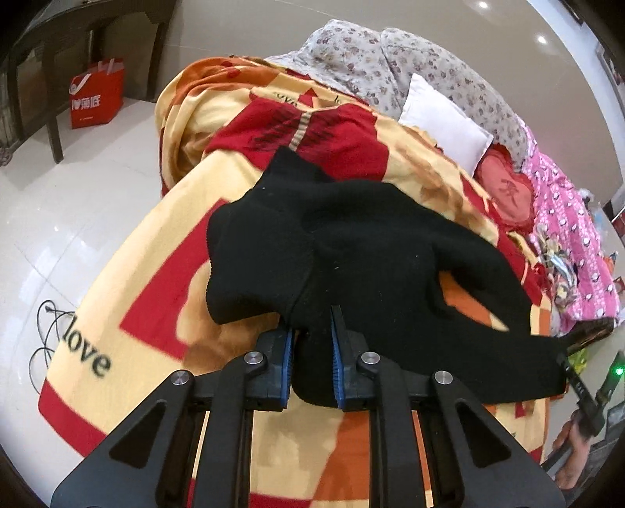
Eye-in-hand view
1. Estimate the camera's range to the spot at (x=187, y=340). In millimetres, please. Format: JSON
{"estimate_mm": 149}
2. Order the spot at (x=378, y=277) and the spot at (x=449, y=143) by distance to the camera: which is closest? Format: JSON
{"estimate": "spot at (x=378, y=277)"}
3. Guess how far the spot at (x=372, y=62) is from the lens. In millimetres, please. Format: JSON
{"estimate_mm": 644}
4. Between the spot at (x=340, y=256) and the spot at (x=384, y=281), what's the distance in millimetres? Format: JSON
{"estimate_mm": 42}
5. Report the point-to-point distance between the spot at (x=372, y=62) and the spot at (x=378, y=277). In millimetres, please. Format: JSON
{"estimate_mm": 868}
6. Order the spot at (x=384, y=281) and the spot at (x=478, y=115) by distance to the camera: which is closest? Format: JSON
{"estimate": "spot at (x=384, y=281)"}
